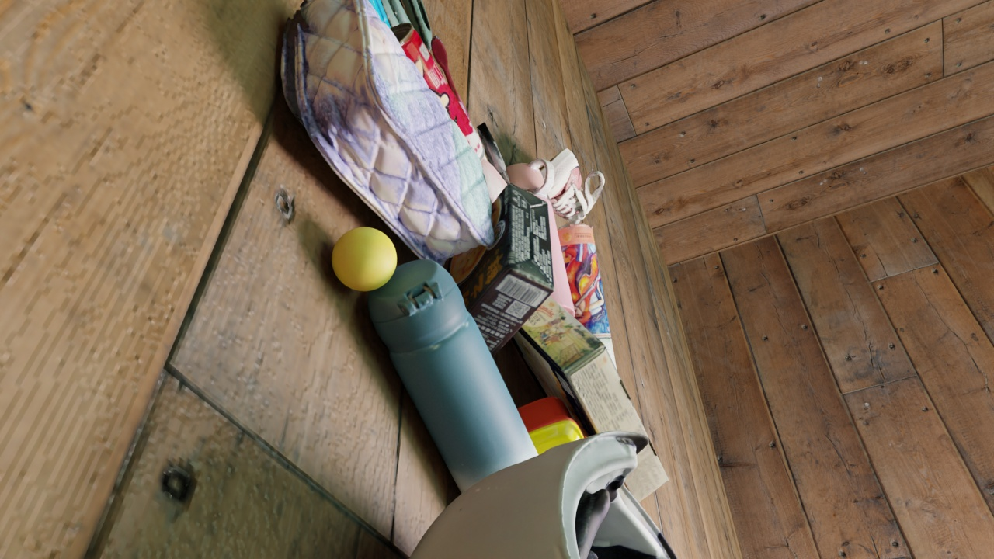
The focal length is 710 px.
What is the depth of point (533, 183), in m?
0.779
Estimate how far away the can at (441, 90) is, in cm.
62.9
